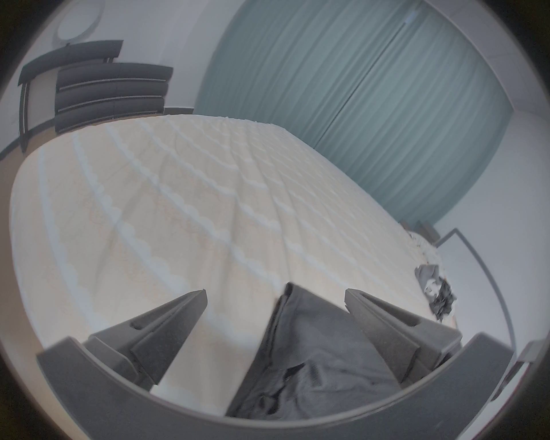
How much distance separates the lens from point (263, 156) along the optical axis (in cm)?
44.7

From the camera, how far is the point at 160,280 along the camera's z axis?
0.112 meters

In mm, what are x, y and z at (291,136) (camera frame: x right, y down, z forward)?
(133, -643, 1050)

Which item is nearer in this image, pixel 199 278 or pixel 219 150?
pixel 199 278

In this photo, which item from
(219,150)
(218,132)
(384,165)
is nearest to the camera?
(219,150)

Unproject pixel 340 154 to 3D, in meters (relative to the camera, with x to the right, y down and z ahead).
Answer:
(0.672, -0.663, 1.358)

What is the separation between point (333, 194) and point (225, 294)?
0.534m

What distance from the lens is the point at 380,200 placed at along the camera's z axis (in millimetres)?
1426

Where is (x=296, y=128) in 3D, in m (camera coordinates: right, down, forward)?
(0.229, -0.947, 1.385)

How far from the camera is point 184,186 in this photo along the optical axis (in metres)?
0.204

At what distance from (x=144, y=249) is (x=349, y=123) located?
1663 millimetres

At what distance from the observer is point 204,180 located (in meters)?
0.237

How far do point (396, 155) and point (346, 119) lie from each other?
23.91 inches

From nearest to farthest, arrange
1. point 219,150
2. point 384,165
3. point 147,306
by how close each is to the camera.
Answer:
point 147,306
point 219,150
point 384,165

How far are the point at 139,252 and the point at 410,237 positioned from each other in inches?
69.39

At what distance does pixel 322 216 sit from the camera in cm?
37.2

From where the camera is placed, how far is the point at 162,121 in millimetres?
281

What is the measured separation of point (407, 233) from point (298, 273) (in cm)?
158.0

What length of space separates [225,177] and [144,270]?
209 millimetres

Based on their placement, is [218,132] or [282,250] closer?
[282,250]

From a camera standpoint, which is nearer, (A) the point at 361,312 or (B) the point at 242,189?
(A) the point at 361,312

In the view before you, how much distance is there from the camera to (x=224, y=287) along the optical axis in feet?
0.468

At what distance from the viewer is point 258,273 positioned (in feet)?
0.576
